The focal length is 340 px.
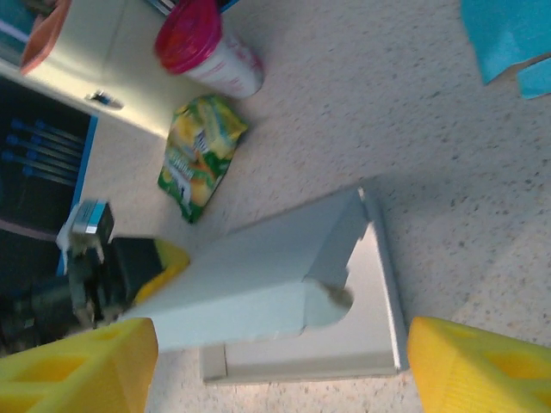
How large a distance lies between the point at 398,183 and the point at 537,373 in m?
0.228

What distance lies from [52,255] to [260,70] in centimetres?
61.4

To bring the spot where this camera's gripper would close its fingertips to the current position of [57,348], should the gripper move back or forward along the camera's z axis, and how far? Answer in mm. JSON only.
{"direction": "back", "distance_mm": 20}

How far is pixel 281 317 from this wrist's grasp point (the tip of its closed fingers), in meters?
0.077

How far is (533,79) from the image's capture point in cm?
23.4

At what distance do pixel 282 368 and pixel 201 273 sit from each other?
11.8cm

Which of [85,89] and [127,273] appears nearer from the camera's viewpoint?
[127,273]

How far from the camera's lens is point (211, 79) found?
0.397 m

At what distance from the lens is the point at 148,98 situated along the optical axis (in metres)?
0.421

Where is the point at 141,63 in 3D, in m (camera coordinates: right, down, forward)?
(-0.160, -0.174, 0.397)

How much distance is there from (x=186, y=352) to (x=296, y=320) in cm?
27.7

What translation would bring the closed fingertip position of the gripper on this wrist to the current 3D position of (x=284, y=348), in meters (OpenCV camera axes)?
(0.006, 0.092, 0.215)

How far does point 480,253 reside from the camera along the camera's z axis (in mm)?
231

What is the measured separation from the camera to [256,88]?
424 millimetres

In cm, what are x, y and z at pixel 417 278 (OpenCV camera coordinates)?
(10.6, 5.1, 25.3)

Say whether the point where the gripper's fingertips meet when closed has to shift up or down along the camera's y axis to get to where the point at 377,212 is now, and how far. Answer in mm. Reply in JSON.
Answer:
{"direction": "up", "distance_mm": 32}

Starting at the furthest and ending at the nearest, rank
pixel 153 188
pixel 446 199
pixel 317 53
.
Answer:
pixel 153 188 → pixel 317 53 → pixel 446 199

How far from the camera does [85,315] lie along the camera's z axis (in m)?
0.260

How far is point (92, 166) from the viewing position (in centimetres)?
71.5

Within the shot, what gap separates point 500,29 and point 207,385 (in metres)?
0.413

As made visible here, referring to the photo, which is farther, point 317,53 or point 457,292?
point 317,53

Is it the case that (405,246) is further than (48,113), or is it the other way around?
(48,113)

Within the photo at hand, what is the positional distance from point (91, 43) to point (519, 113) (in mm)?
403

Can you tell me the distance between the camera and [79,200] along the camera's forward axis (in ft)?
2.425

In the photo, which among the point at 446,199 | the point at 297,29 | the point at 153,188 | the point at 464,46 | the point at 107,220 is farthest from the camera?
the point at 153,188

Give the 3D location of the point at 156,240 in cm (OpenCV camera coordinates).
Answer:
(-11.2, 2.8, 31.3)

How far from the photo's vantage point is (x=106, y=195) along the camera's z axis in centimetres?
63.3
